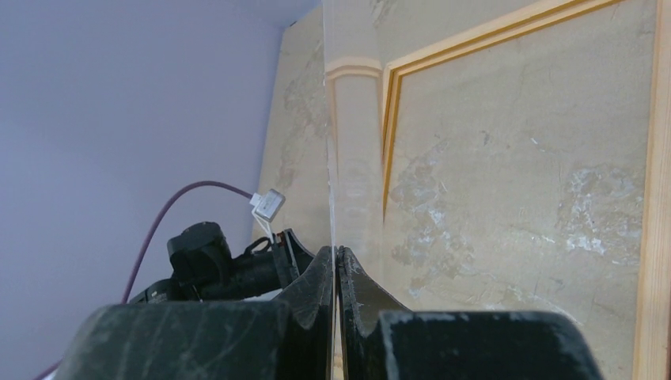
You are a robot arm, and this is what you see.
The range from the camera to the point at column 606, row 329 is 27.5 centimetres.
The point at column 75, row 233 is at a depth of 67.6 centimetres.
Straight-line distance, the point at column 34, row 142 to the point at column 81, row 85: 14.0 centimetres.
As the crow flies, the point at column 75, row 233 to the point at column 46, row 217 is 5.5 centimetres.
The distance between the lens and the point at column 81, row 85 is 68.0 centimetres.
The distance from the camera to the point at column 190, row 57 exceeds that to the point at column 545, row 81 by 45.7 centimetres.
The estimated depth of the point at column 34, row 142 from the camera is 63.9 centimetres.
